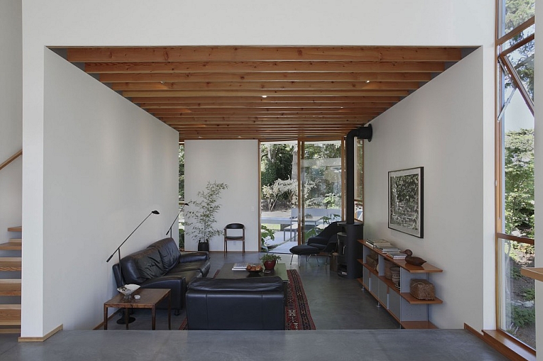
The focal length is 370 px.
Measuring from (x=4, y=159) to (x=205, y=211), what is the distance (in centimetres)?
554

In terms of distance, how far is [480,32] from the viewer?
3.42 metres

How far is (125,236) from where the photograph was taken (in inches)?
204

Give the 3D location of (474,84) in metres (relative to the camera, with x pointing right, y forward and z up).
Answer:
(1.86, 3.49, 0.88)

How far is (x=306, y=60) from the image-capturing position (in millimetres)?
3743

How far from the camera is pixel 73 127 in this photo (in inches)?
148

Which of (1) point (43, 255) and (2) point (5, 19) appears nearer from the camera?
(1) point (43, 255)

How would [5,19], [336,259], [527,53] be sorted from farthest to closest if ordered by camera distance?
[336,259]
[5,19]
[527,53]

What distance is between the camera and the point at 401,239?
544 cm

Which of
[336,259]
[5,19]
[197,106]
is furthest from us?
[336,259]

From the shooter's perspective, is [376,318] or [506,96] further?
[376,318]

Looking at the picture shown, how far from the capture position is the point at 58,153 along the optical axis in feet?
11.5

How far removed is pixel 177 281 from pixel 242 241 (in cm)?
494

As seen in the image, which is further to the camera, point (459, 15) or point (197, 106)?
point (197, 106)

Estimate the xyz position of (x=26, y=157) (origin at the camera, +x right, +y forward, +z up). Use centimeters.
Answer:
(-220, 326, 21)

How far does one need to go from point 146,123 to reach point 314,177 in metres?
4.63

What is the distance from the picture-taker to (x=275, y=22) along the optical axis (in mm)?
3394

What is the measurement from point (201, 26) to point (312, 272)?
18.0 feet

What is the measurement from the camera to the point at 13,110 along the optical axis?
458cm

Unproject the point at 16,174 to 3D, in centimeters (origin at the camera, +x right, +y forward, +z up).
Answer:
(-324, 462, 8)

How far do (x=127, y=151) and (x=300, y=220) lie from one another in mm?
5409

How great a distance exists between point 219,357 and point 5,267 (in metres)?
2.62

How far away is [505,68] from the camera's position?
328 centimetres
